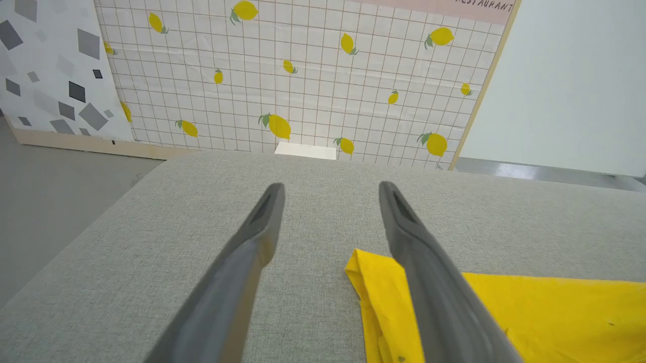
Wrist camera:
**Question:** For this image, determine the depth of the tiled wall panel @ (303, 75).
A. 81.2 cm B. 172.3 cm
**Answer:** A

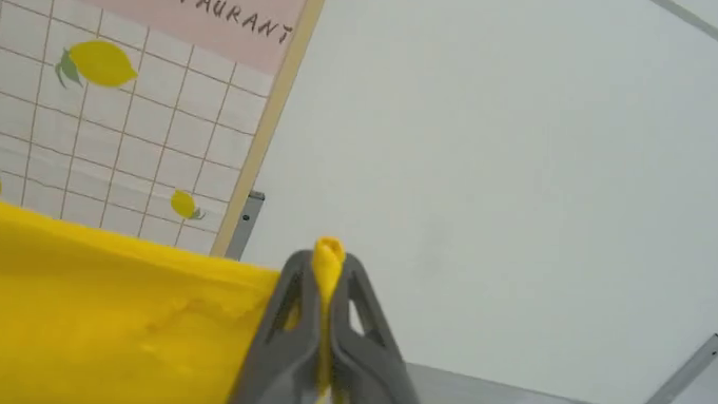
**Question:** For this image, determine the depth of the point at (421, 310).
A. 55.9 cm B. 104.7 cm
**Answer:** B

